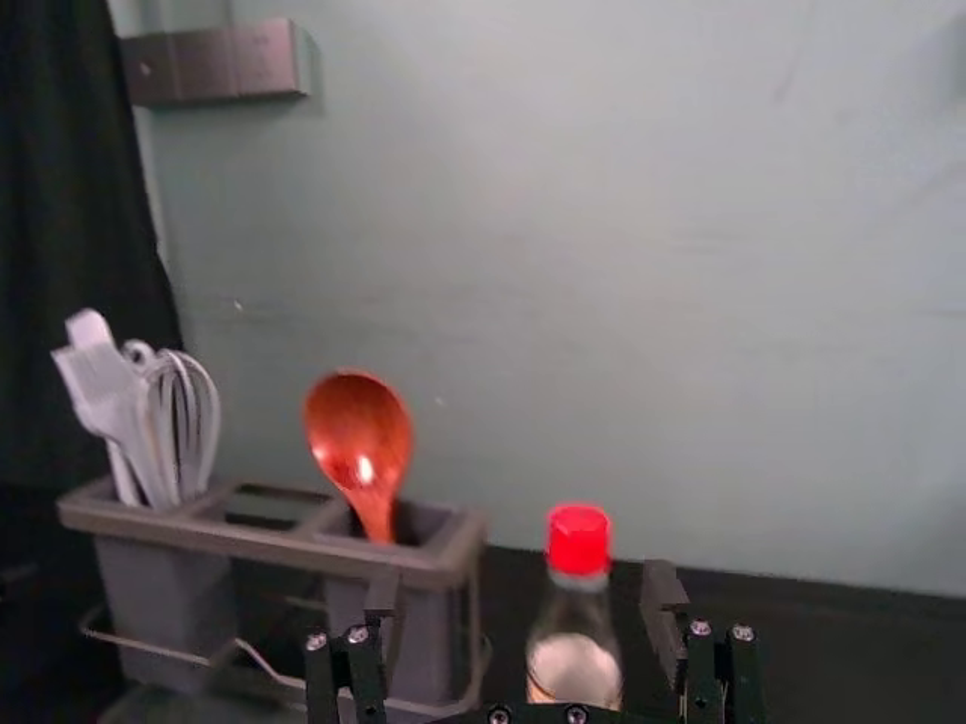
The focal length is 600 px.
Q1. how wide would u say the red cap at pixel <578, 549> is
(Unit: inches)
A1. About 1 inch across.

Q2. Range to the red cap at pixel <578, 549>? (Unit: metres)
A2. 0.27 metres.

